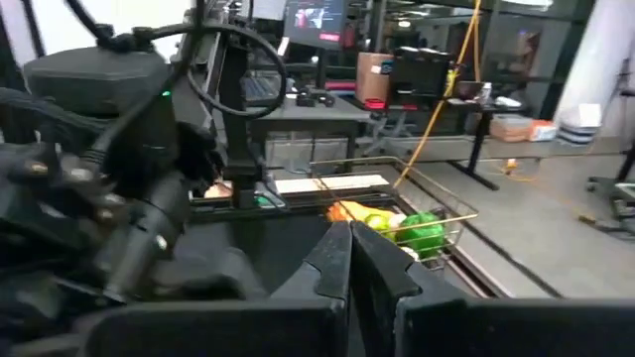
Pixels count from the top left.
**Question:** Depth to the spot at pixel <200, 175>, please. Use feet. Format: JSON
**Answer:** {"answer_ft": 0.9}

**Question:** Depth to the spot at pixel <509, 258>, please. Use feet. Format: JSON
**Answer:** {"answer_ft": 6.8}

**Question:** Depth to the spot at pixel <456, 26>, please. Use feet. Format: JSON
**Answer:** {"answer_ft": 11.5}

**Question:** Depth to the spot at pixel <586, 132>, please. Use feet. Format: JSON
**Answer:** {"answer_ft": 13.4}

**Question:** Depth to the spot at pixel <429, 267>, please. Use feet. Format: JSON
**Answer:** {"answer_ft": 1.9}

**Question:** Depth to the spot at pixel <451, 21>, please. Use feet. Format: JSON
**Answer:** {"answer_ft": 11.8}

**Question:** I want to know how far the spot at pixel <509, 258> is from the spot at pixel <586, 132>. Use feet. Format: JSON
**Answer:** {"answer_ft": 10.4}

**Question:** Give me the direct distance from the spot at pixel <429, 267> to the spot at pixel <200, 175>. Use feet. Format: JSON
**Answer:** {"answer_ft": 1.6}

